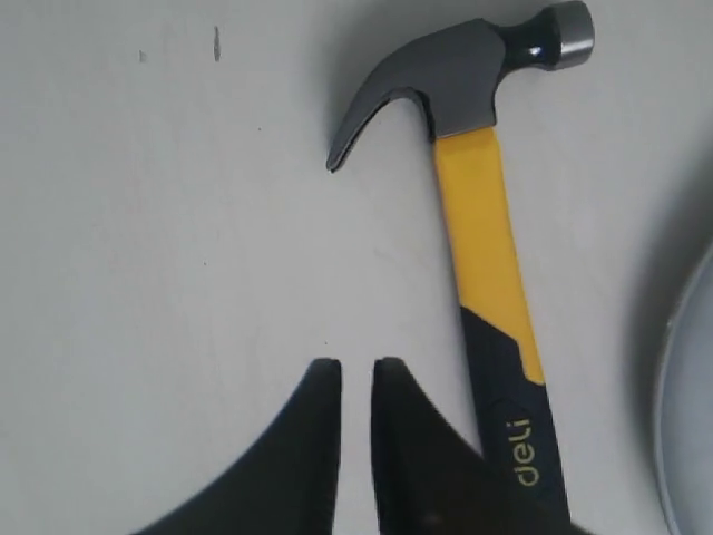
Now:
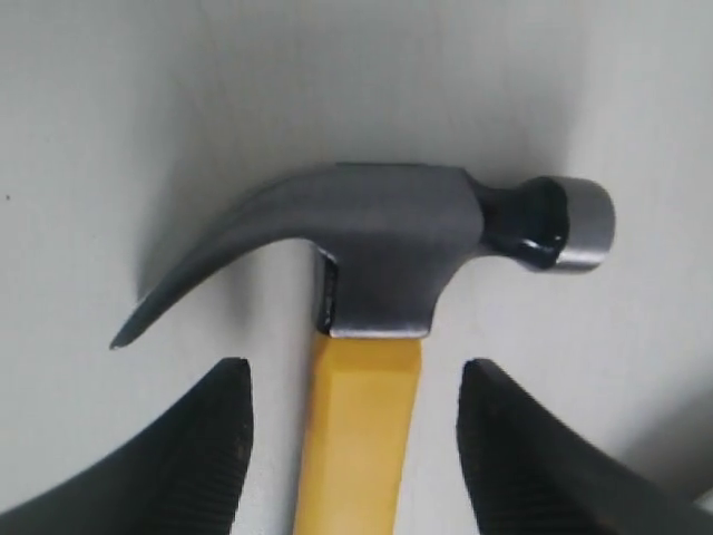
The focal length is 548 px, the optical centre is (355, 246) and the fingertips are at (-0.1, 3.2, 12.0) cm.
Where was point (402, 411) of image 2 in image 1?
[495, 171]
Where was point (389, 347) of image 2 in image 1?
[473, 135]
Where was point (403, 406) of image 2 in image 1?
[495, 167]
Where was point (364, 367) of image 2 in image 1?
[461, 150]
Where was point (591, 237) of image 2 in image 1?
[578, 33]
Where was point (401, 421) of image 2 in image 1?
[497, 178]
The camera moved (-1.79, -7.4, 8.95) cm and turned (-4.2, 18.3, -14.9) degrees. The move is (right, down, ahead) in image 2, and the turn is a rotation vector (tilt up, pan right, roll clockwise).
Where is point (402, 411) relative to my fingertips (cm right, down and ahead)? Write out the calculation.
Same point in image 1: (495, 171)
Lens distortion: small
Without the rotation = (495, 171) rotated by (4.2, -18.3, 14.9) degrees = (339, 148)
Parallax in y = 148 - 411 = -263 px
Pixels from centre = 148 - 246 = -98 px
Depth = (focal length · move down - pixels from centre · move ahead) / parallax = (548 · (-7.4) - (-98) · 8.95) / (-263) = (-4055.2 - (-877.1)) / (-263) = -3178.1 / (-263) = 12.1 cm
Right of the camera = (x - centre x) · depth / focal length = (402 - 355) · 12.1 / 548 = 1.0 cm
Down from the camera = (y - centre y) · depth / focal length = (411 - 246) · 12.1 / 548 = 3.6 cm
Offset = (right, down, depth) - fingertips = (1.0, 3.6, 12.1) - (-0.1, 3.2, 12.0) = (1.1, 0.4, 0.1) cm
Would closing now pinch that exact spot? yes
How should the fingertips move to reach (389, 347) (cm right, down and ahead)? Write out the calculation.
Same point in image 1: (473, 135)
Lens distortion: small
Without the rotation = (473, 135) rotated by (4.2, -18.3, 14.9) degrees = (328, 107)
Parallax in y = 107 - 347 = -240 px
Pixels from centre = 107 - 246 = -139 px
Depth = (focal length · move down - pixels from centre · move ahead) / parallax = (548 · (-7.4) - (-139) · 8.95) / (-240) = (-4055.2 - (-1244.05)) / (-240) = -2811.15 / (-240) = 11.7 cm
Right of the camera = (x - centre x) · depth / focal length = (389 - 355) · 11.7 / 548 = 0.7 cm
Down from the camera = (y - centre y) · depth / focal length = (347 - 246) · 11.7 / 548 = 2.2 cm
Offset = (right, down, depth) - fingertips = (0.7, 2.2, 11.7) - (-0.1, 3.2, 12.0) = (0.8, -1.0, -0.3) cm
Would closing now pinch that exact spot? maybe
